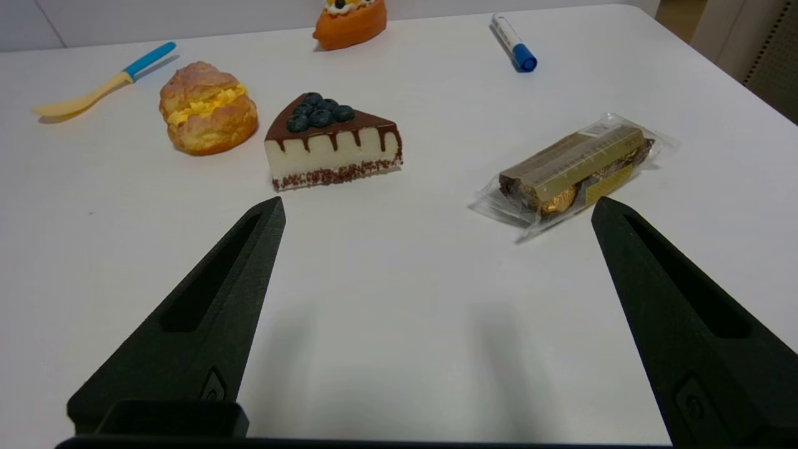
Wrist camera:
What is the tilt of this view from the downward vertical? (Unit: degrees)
46 deg
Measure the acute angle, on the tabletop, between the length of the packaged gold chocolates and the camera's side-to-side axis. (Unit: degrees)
31 deg
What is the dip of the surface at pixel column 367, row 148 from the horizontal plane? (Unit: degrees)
90 deg
